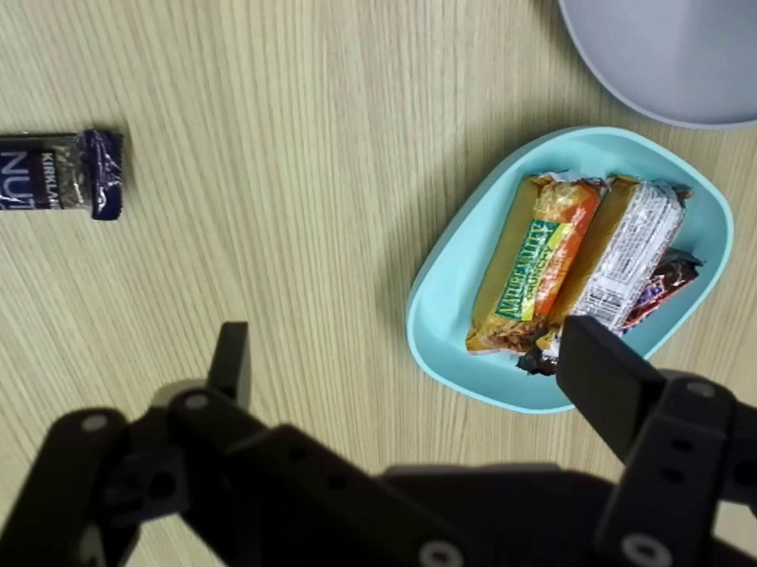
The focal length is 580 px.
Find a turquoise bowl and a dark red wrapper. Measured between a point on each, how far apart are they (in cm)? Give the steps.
Turquoise bowl: at (445, 300), depth ≈ 37.4 cm
Dark red wrapper: at (667, 280), depth ≈ 36.2 cm
Offset across the image ≈ 13.7 cm
Depth offset = 37.4 - 36.2 = 1.2 cm
Total distance = √(offset across the image² + depth offset²) = √(13.7² + 1.2²) = 13.8 cm
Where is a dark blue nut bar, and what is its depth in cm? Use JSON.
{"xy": [0, 173], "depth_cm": 27.3}
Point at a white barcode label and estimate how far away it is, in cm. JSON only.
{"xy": [622, 253], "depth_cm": 33.8}
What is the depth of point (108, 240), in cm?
32.1
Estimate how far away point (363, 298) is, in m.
0.368
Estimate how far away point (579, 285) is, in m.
0.345
